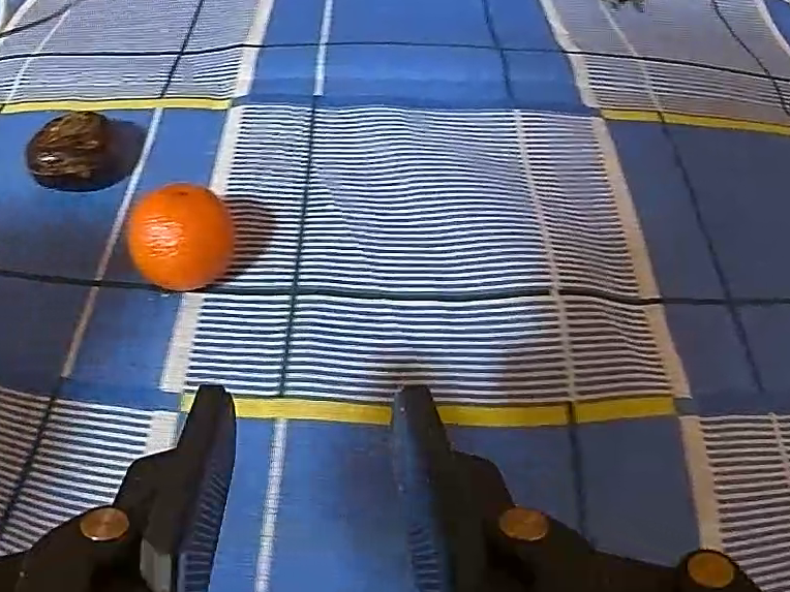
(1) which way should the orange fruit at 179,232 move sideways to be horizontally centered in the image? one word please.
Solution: Right
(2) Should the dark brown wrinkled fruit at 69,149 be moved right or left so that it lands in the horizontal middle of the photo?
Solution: Right
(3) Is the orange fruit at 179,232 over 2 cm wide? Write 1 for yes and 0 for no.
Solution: 1
